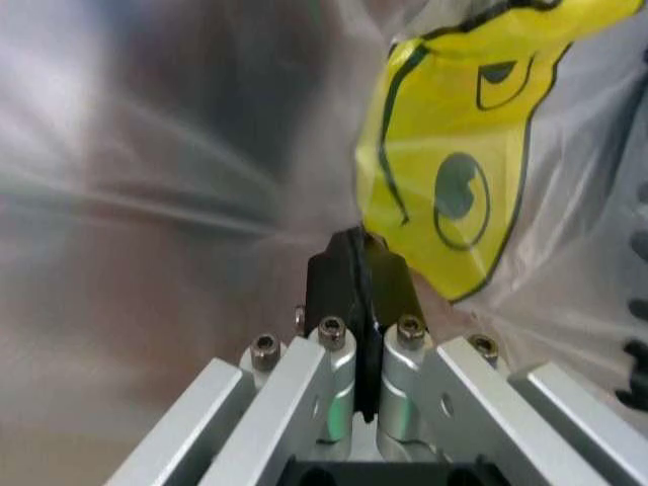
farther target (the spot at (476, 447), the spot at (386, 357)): spot at (386, 357)
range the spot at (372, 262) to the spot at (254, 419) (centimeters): 7
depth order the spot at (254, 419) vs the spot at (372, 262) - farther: spot at (372, 262)
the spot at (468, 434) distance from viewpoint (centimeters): 7
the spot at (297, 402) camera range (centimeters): 7
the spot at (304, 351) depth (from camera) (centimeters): 8
